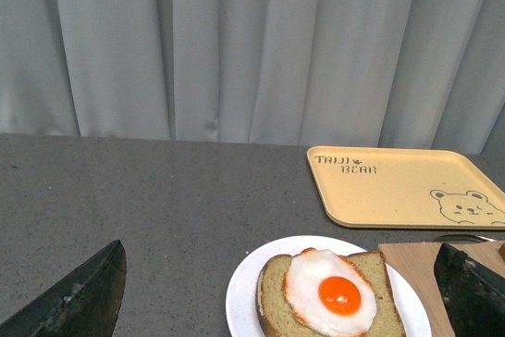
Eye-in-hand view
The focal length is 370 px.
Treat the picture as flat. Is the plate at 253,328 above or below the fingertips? Below.
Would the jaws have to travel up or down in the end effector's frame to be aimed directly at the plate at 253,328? Down.
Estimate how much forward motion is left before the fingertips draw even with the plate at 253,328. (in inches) Approximately 6.4 in.
